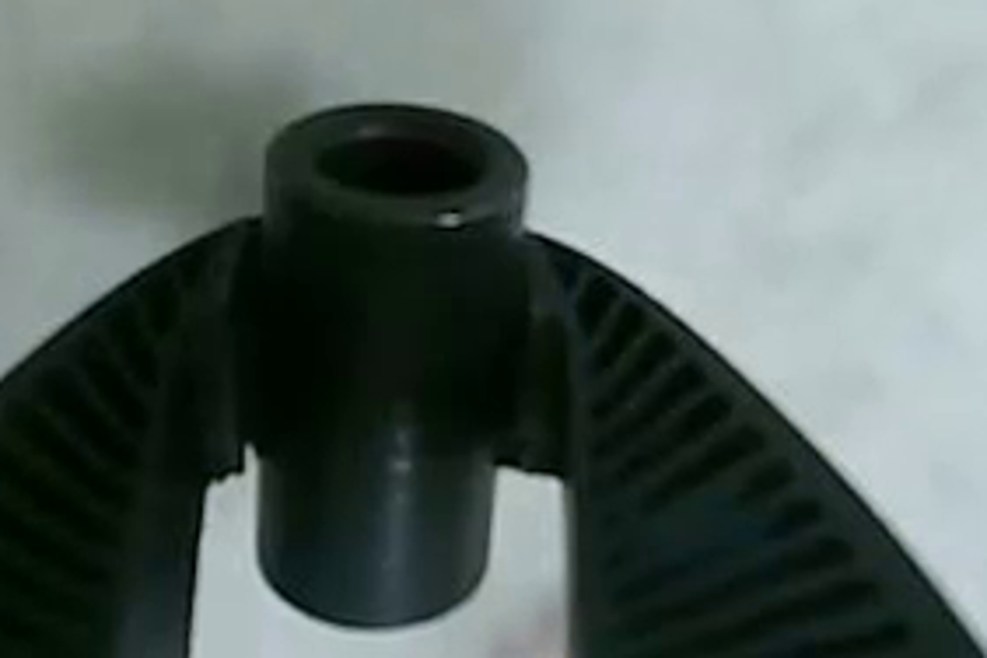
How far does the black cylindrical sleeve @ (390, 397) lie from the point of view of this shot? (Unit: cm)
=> 11.8
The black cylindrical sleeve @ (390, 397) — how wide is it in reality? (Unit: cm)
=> 1.9
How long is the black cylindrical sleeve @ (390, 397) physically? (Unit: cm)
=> 4.2
